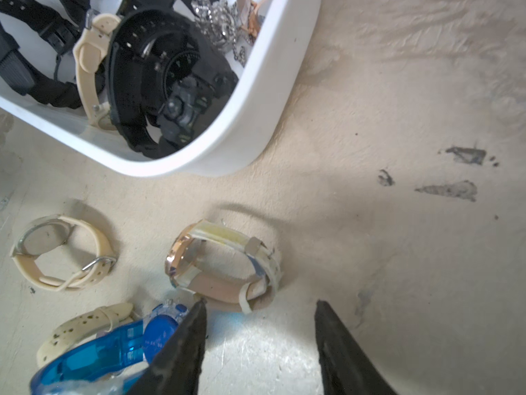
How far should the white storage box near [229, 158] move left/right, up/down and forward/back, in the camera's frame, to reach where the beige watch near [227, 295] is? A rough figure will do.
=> Left 0cm, down 7cm, forward 2cm
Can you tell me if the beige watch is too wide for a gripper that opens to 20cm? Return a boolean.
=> False
